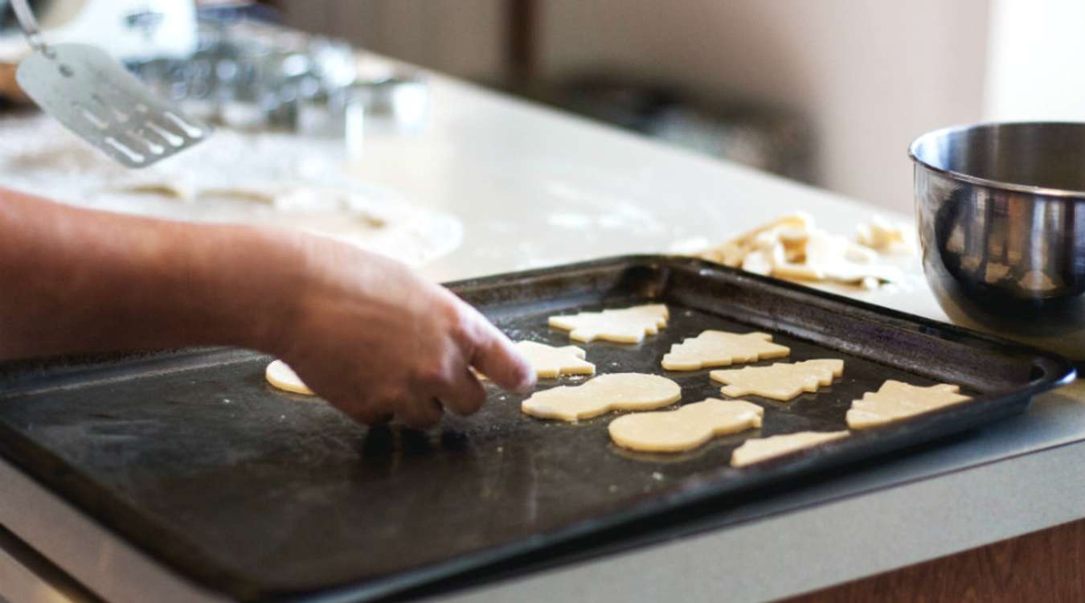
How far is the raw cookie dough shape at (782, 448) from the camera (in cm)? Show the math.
Endpoints: (730, 464), (847, 431)
Physical size ~ 6.0 cm
Size in the image = sqrt((847 - 730)**2 + (464 - 431)**2) = 122 px
Focal length ~ 2730 px
Depth = focal length * physical size / size in the image = 2730 * 6.0 / 122 = 134.3 cm
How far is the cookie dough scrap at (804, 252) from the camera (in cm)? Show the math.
Endpoints: (695, 254), (901, 273)
Physical size ~ 12.9 cm
Size in the image = sqrt((901 - 695)**2 + (273 - 254)**2) = 207 px
Depth = focal length * physical size / size in the image = 2730 * 12.9 / 207 = 170.1 cm
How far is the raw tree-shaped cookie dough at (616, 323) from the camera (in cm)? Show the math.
Endpoints: (551, 326), (669, 312)
Physical size ~ 6.8 cm
Size in the image = sqrt((669 - 551)**2 + (326 - 312)**2) = 119 px
Depth = focal length * physical size / size in the image = 2730 * 6.8 / 119 = 156.0 cm
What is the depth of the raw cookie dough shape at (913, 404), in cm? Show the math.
Endpoints: (845, 419), (959, 387)
Physical size ~ 6.1 cm
Size in the image = sqrt((959 - 845)**2 + (419 - 387)**2) = 118 px
Depth = focal length * physical size / size in the image = 2730 * 6.1 / 118 = 141.1 cm
